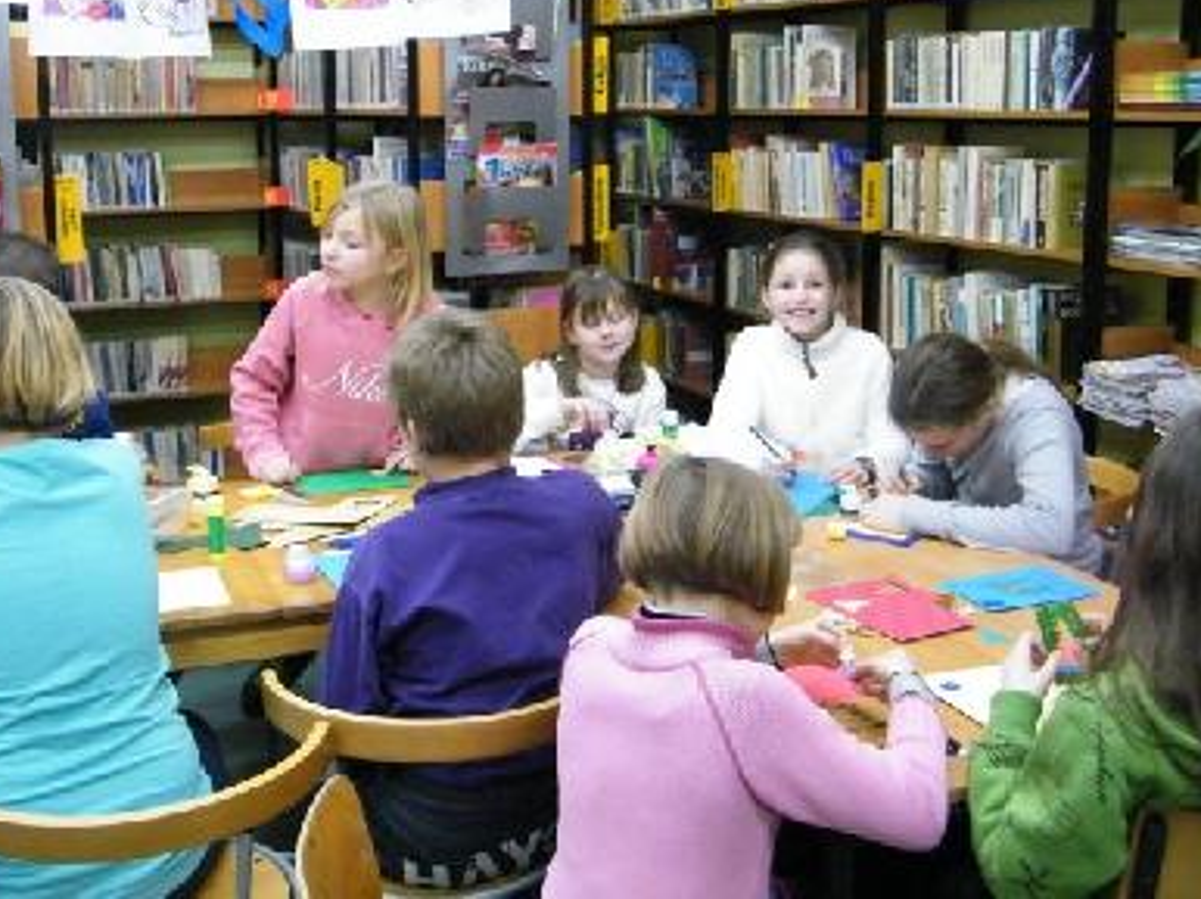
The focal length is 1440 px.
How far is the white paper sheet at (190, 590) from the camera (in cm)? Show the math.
Opposite edges: (158, 598), (228, 589)
Actual span ≈ 11.5 cm
Span in the image = √((228 − 158)² + (598 − 589)²) = 71 px
Depth = focal length × actual span / span in the image = 1440 × 11.5 / 71 = 233.2 cm
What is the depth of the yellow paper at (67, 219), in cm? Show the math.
Opposite edges: (68, 173), (71, 265)
Actual span ≈ 29.1 cm
Span in the image = √((71 − 68)² + (265 − 173)²) = 92 px
Depth = focal length × actual span / span in the image = 1440 × 29.1 / 92 = 455.5 cm
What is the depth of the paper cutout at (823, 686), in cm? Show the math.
Opposite edges: (786, 670), (861, 696)
Actual span ≈ 10.5 cm
Span in the image = √((861 − 786)² + (696 − 670)²) = 79 px
Depth = focal length × actual span / span in the image = 1440 × 10.5 / 79 = 191.4 cm
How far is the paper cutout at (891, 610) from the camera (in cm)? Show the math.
Opposite edges: (823, 586), (959, 631)
Actual span ≈ 22.2 cm
Span in the image = √((959 − 823)² + (631 − 586)²) = 143 px
Depth = focal length × actual span / span in the image = 1440 × 22.2 / 143 = 223.6 cm
